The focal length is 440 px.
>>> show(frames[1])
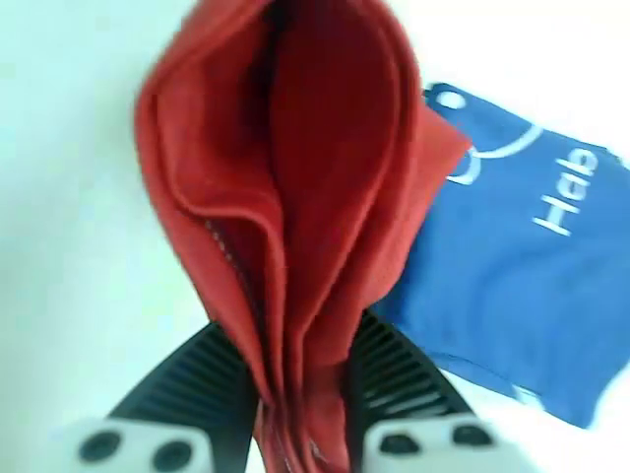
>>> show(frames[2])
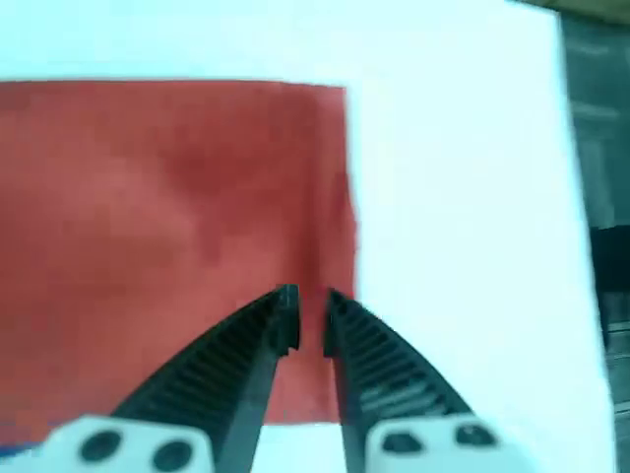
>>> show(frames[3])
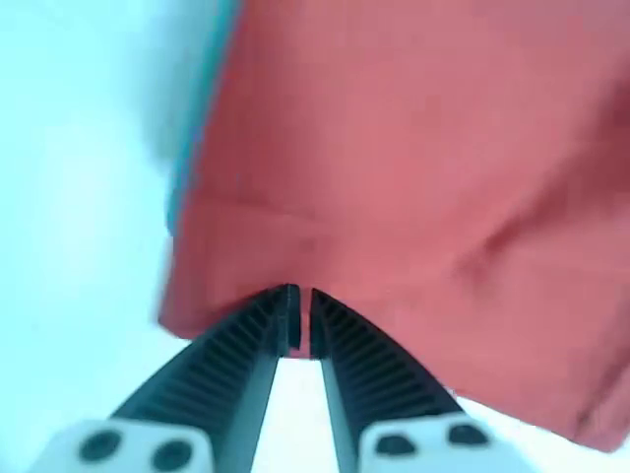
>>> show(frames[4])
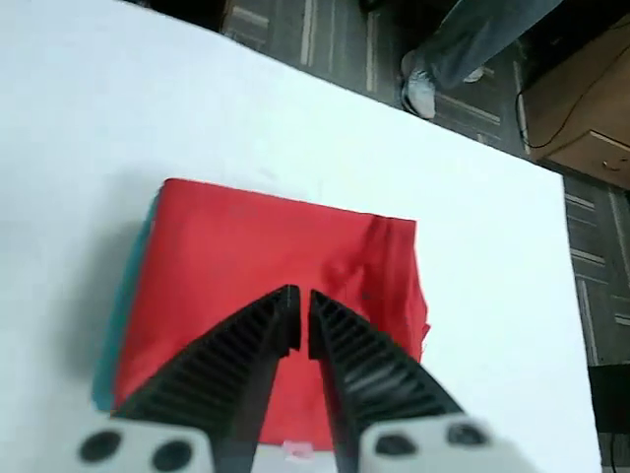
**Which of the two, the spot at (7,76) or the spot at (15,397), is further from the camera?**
spot at (7,76)

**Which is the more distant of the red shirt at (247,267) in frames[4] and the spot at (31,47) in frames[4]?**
spot at (31,47) in frames[4]

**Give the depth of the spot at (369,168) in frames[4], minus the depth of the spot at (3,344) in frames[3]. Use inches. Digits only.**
7.2

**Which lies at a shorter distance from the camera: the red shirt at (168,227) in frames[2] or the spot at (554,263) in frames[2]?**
red shirt at (168,227) in frames[2]

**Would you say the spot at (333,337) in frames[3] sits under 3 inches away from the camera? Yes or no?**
No

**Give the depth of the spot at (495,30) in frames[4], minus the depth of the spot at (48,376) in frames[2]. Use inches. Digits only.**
36.8

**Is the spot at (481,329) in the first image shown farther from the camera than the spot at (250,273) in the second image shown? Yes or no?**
No

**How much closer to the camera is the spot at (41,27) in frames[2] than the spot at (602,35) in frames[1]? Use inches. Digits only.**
2.6

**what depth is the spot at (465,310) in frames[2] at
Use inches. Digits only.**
12.2

